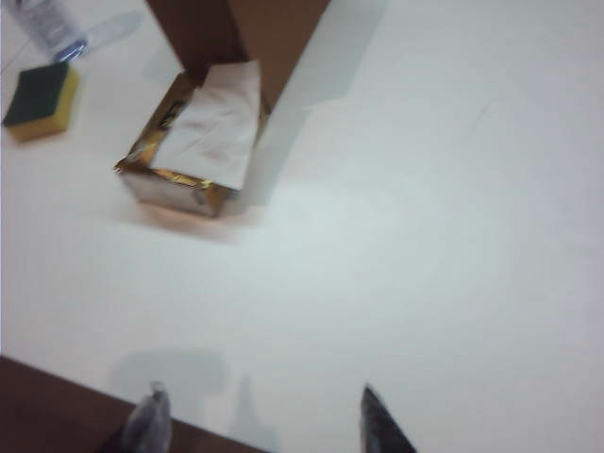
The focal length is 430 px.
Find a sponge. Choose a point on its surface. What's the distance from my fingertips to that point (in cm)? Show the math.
Where the fingertips would meet: pixel (267, 392), depth ≈ 9.6 cm
Sponge: pixel (41, 98), depth ≈ 54.3 cm
Ahead = object depth − fingertip depth = 54.3 − 9.6 = 44.7 cm
Right of the fingertips ≈ -32.7 cm
Down from the fingertips ≈ -19.7 cm
Straight-line distance = √(ahead² + right² + down²) = √(44.7² + (-32.7)² + (-19.7)²) = 58.8 cm
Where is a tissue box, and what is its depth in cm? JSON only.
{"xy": [194, 146], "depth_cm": 40.6}
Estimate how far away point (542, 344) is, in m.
0.315
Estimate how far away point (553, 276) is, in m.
0.339
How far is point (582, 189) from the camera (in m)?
0.372
